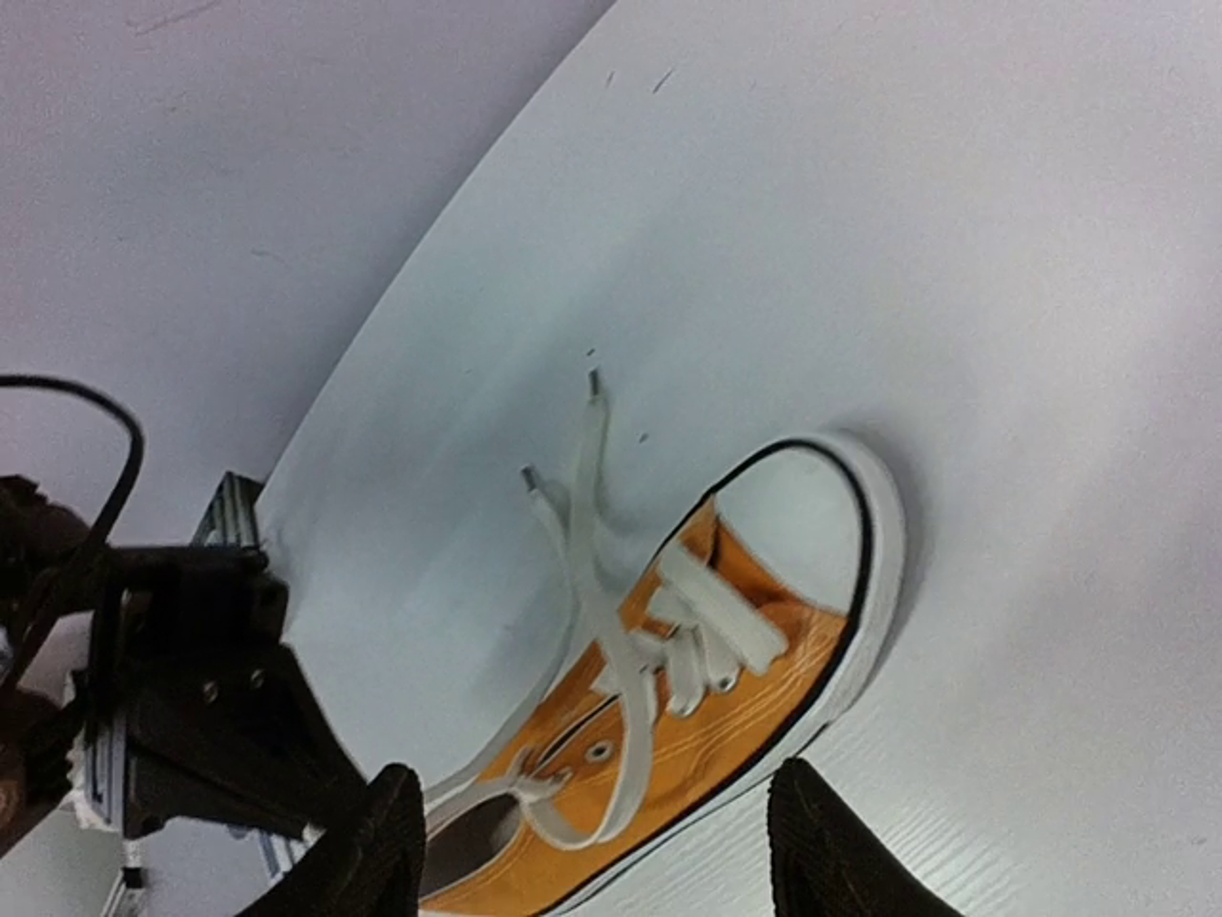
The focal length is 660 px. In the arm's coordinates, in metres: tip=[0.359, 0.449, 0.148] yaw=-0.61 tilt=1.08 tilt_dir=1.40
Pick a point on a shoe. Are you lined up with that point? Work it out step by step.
Shoe: at (726, 688)
Spot straight below the gripper: (874, 755)
Offset right in the picture ≈ -0.037 m
Offset up in the picture ≈ 0.027 m
Picture right, in the arm's axes = (cos(yaw), sin(yaw)) = (cos(-0.61), sin(-0.61)) = (0.820, -0.573)
Picture up, in the arm's axes = (-sin(yaw), cos(yaw)) = (0.573, 0.820)
Move = offset right · picture right + offset up · picture up = -0.037 · (0.820, -0.573) + 0.027 · (0.573, 0.820) = (-0.015, 0.043) m
New position = tip + move = (0.359, 0.449) + (-0.015, 0.043) = (0.344, 0.492) m
Distance to move = √((-0.015)² + 0.043²) = 0.046 m
Lined up (within 0.02 m)? 0.046 ≥ 0.02, so no
